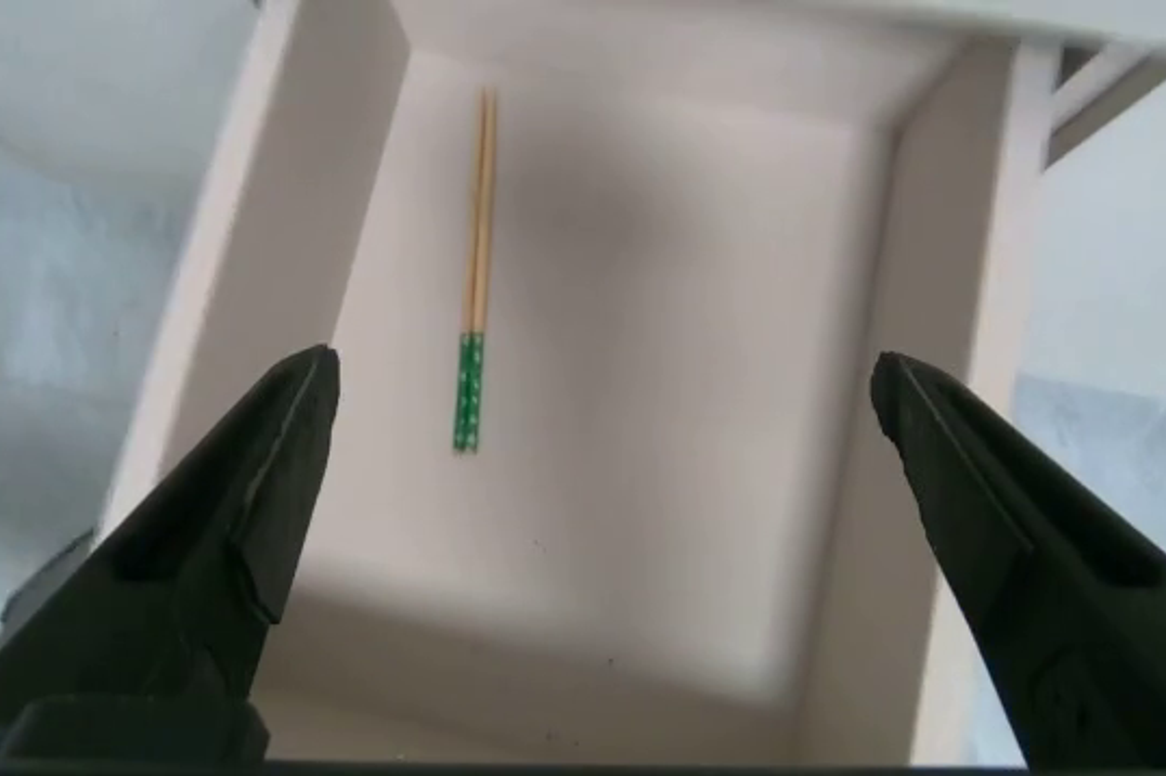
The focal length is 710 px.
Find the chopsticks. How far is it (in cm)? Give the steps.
Position in the image: (471, 274)
Endpoints: (465, 452), (489, 89)
Span in pixels = sqrt((489 - 465)**2 + (452 - 89)**2) = 364 px
Real span ~ 22.3 cm
Depth = focal length * real span / span in pixels = 710 * 22.3 / 364 = 43.5 cm
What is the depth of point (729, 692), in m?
0.40
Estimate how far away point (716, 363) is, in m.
0.41
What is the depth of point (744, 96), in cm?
41.4
